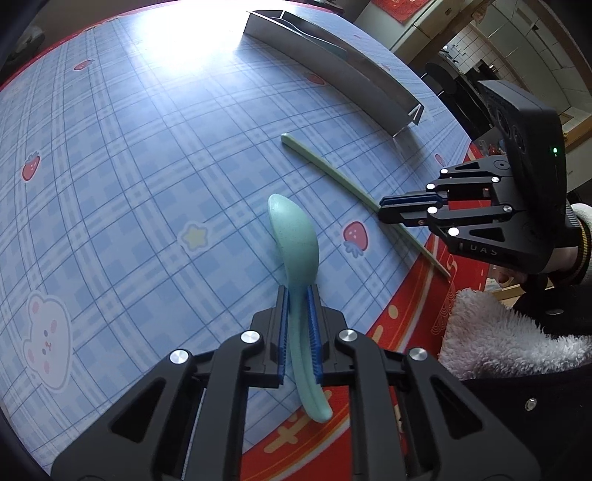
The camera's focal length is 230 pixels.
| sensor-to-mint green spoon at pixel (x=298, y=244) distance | 0.129 m |
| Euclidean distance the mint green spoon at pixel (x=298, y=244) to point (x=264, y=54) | 0.260 m |
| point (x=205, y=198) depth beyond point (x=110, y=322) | 0.048 m |
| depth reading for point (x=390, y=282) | 0.178 m |
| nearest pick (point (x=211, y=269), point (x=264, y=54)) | point (x=211, y=269) |
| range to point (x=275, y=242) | 0.149 m |
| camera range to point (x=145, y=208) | 0.121 m |
